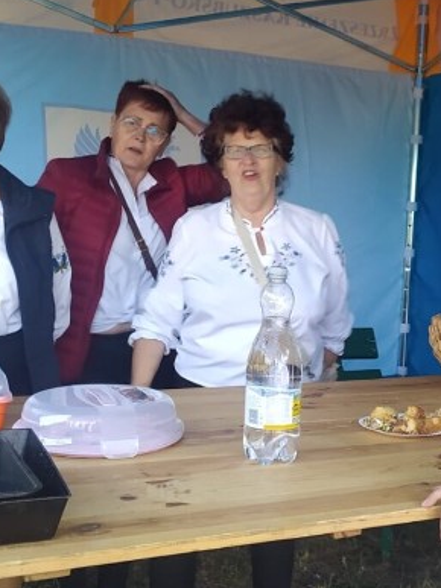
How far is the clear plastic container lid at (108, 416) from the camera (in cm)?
176.7
